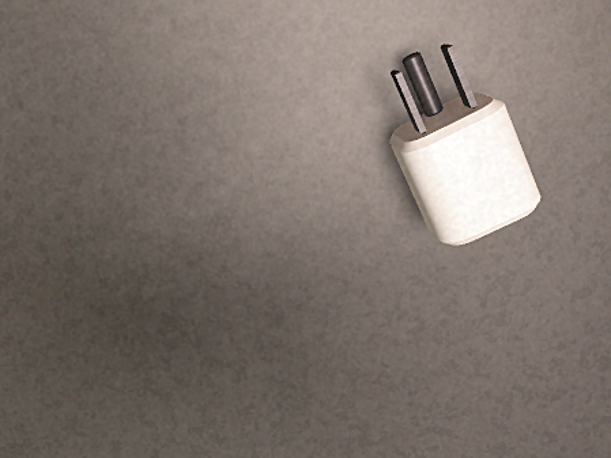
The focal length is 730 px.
- How much further from the lens than the charger at (460, 156) is the point at (398, 404)?
- From the viewpoint, the point at (398, 404) is farther than the charger at (460, 156) by approximately 47mm.
- How much further from the lens than the point at (413, 60) is the point at (593, 349)?
- From the viewpoint, the point at (593, 349) is farther than the point at (413, 60) by approximately 37mm.
- How much further from the lens than the point at (225, 2) is the point at (519, 386)?
- From the viewpoint, the point at (519, 386) is farther than the point at (225, 2) by approximately 37mm.
- i need the depth for the point at (306, 150)
- The estimated depth of the point at (306, 150) from the camera is 198mm.
- distance the charger at (460, 156) and the point at (413, 60)
- The Euclidean distance from the charger at (460, 156) to the point at (413, 60) measures 28mm.
- I want to know how far the point at (210, 68) is from the camera.
- The camera is separated from the point at (210, 68) by 190mm.
